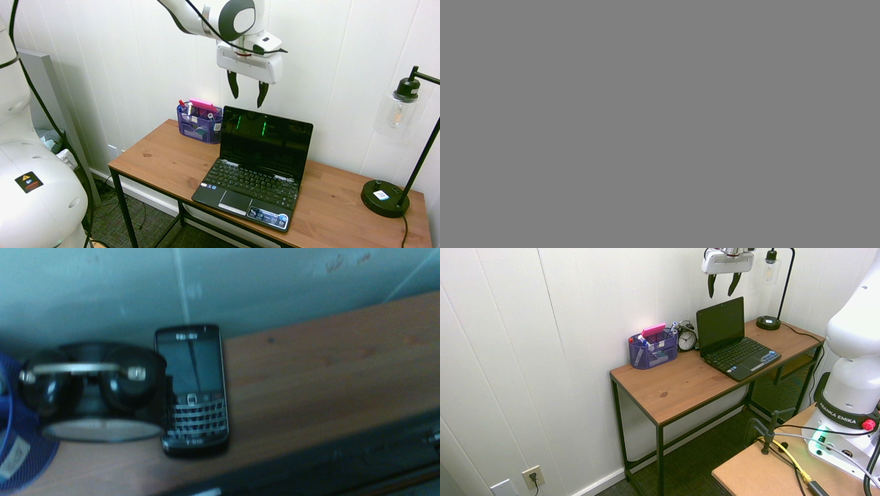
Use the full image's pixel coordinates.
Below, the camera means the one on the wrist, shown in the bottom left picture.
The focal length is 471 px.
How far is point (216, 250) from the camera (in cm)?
29.7
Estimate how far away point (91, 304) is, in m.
0.328
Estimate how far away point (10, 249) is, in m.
0.248
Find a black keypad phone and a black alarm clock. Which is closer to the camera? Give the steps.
Black keypad phone: pixel (192, 391), depth: about 36.5 cm
Black alarm clock: pixel (93, 391), depth: about 29.2 cm
Comparison: 29.2 < 36.5
Closer to the camera: black alarm clock
